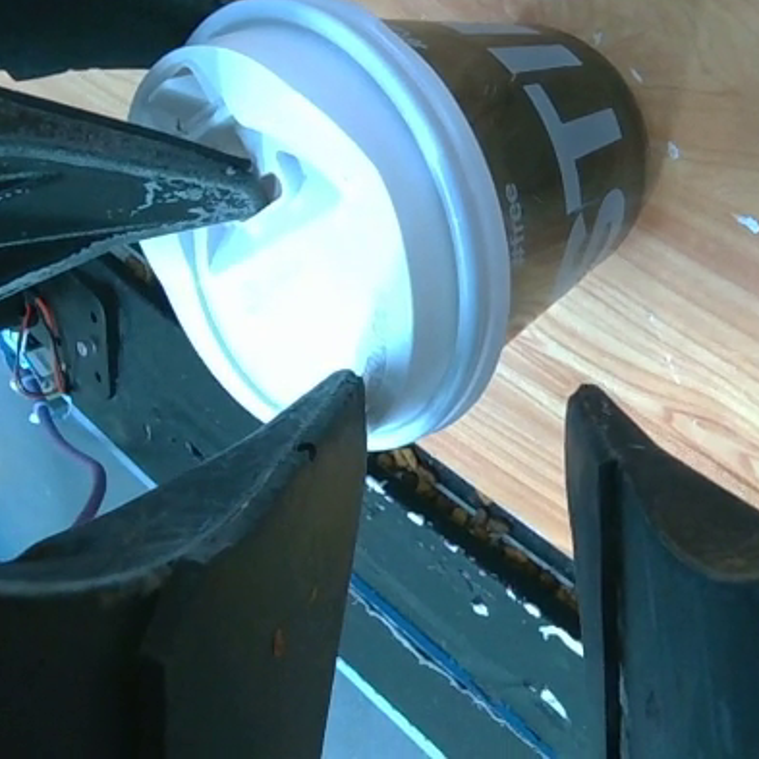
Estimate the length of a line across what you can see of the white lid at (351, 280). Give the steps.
Real span ≈ 8.4 cm
Opposite edges: (218, 13), (427, 431)
Apparent span = √((427 - 218)² + (431 - 13)²) = 467 px
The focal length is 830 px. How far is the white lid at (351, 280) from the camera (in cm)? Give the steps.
Distance = focal length × real span / apparent span = 830 × 8.4 / 467 = 14.9 cm
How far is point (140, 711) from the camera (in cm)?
6.0
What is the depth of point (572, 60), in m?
0.196
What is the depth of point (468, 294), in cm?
13.9
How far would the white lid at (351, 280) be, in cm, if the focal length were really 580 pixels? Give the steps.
Distance = focal length × real span / apparent span = 580 × 8.4 / 467 = 10.4 cm
